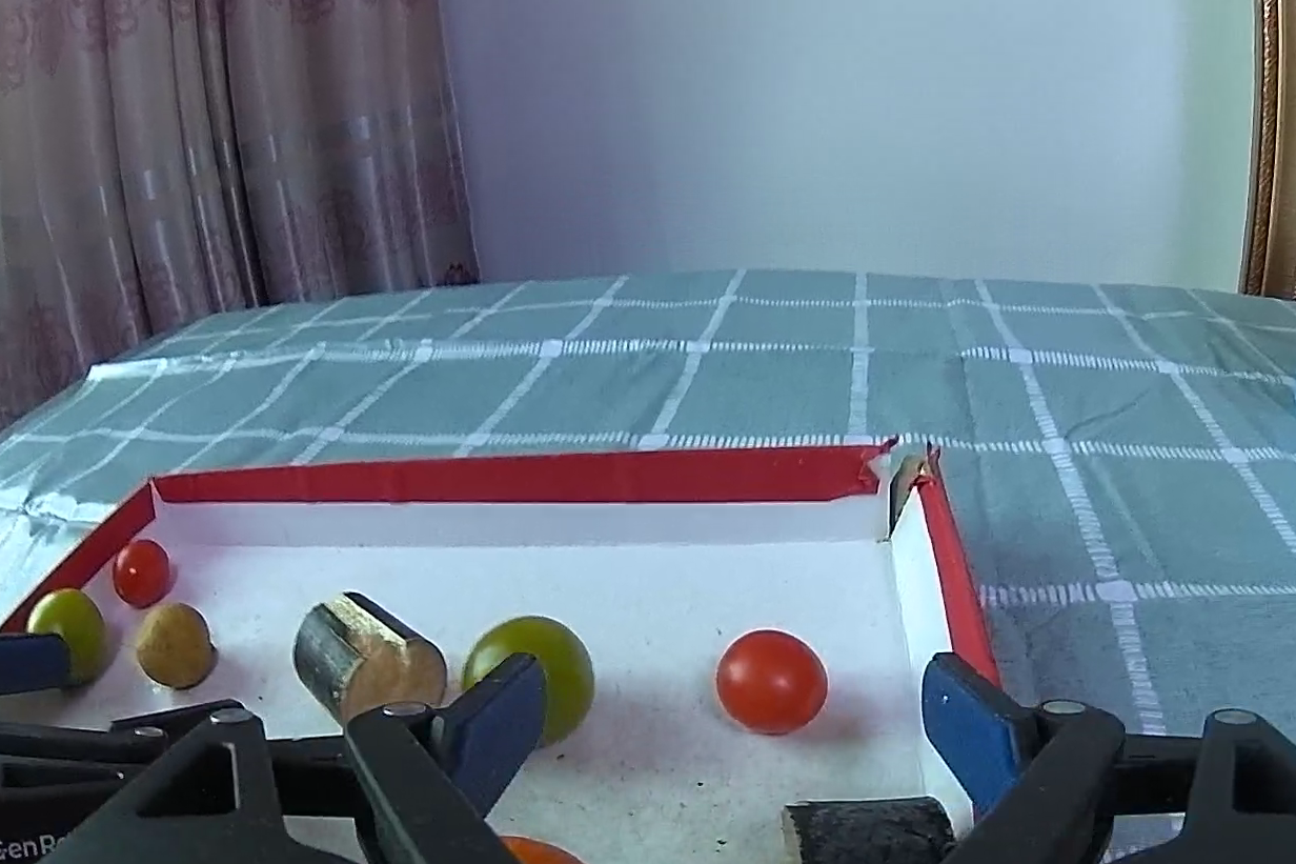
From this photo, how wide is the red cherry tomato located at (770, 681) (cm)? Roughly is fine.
Just about 3 centimeters.

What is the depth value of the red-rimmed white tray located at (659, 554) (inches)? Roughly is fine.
The camera is 11 inches from the red-rimmed white tray located at (659, 554).

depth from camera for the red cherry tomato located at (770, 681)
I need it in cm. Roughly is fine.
About 20 centimeters from the camera.

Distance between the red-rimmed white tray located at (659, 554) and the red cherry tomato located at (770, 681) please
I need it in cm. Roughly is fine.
Estimated: 9 centimeters.

